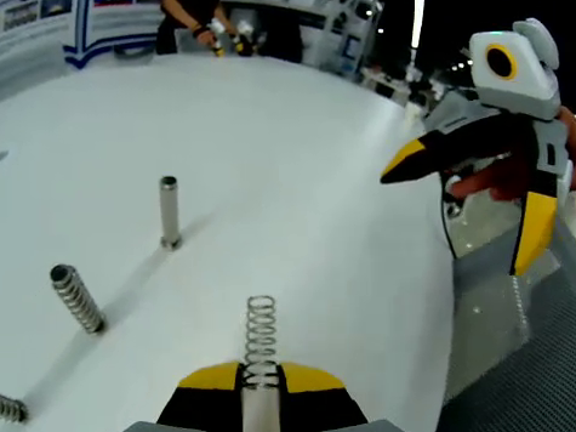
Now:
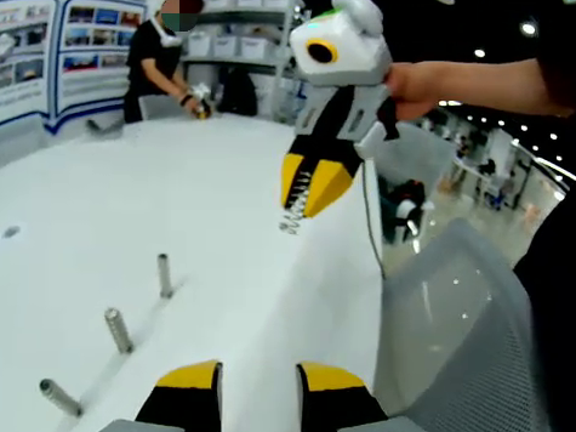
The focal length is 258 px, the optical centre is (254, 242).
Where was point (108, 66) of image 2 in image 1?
[144, 2]
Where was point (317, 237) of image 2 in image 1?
[379, 193]
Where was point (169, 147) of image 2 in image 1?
[203, 75]
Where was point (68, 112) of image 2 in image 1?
[97, 46]
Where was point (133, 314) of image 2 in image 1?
[117, 272]
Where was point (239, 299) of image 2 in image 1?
[280, 262]
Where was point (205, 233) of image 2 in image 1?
[238, 164]
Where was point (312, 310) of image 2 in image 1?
[378, 292]
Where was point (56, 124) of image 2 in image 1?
[83, 58]
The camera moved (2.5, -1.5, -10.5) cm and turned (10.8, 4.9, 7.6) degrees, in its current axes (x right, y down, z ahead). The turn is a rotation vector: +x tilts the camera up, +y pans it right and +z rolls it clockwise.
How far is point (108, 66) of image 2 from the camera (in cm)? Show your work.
In image 1: (144, 2)
Lens distortion: too large to triangulate
Depth: about 166.8 cm
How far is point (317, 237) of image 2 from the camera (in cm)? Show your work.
In image 1: (379, 193)
Lens distortion: too large to triangulate
Depth: about 44.4 cm
